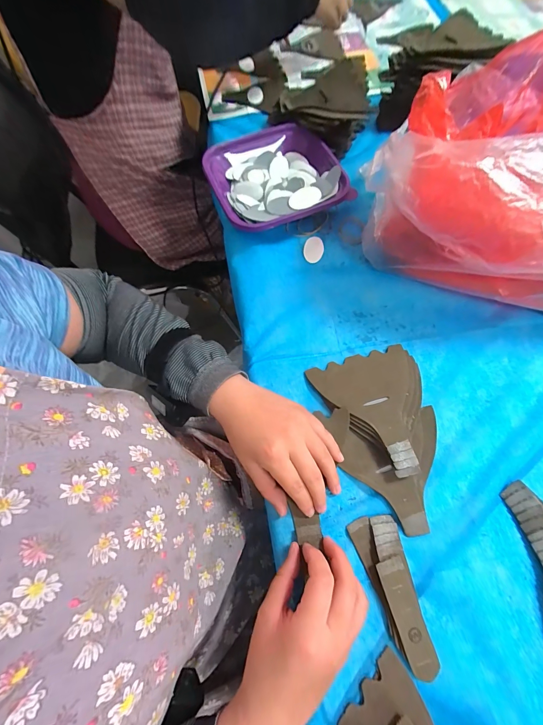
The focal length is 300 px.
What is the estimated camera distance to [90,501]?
197mm

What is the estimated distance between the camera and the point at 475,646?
0.784 feet

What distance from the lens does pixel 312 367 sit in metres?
0.368

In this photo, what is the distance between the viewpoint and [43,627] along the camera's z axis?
0.494 ft

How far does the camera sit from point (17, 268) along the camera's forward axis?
0.261 meters

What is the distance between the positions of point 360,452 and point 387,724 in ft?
0.724

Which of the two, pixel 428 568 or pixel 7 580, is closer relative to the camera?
pixel 7 580

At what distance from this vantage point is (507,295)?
1.115 ft

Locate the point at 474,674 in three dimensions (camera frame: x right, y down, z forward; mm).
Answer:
(180, 276, 231)

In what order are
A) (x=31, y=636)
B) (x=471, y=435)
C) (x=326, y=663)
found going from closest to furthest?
(x=31, y=636)
(x=326, y=663)
(x=471, y=435)

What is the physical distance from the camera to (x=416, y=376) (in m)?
0.350

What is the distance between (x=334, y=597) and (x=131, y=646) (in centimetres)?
14.9

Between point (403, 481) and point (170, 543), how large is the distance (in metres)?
0.230

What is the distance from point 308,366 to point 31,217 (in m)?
1.164

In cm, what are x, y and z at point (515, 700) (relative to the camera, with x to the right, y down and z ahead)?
(21.2, 29.3, 22.3)

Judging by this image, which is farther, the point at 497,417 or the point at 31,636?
the point at 497,417

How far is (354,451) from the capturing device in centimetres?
31.6

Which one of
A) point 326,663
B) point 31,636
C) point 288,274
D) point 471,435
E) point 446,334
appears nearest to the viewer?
point 31,636

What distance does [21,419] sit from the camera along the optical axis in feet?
0.635

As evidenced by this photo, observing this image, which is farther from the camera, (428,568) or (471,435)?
(471,435)

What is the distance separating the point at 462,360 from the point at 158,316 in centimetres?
37.5

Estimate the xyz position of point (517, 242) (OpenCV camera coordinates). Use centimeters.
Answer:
(23.8, -11.3, 28.2)

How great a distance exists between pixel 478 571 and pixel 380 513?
0.103 m
